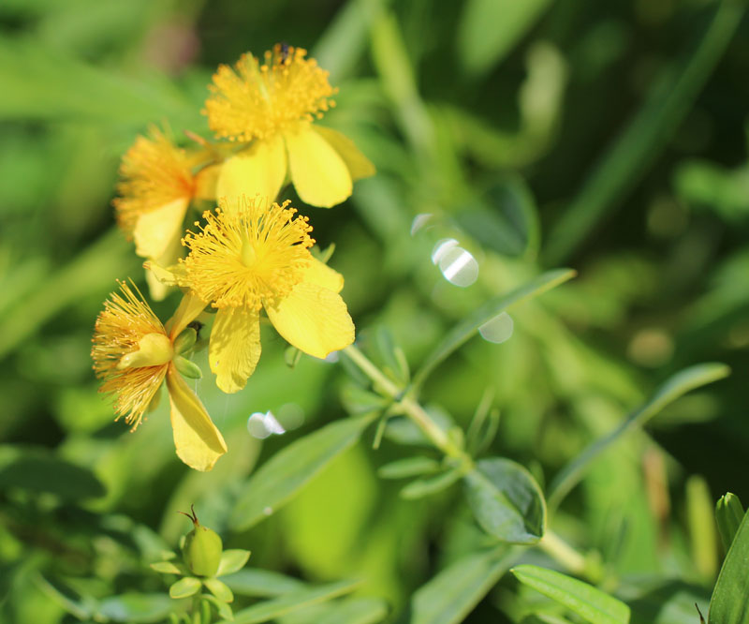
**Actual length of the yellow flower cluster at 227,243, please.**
I'd put the yellow flower cluster at 227,243 at 5.5 cm.

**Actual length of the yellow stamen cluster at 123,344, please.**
I'd put the yellow stamen cluster at 123,344 at 1.9 cm.

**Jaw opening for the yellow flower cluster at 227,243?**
3.2 cm

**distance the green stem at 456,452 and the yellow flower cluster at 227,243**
Best guess: 4.3 cm.

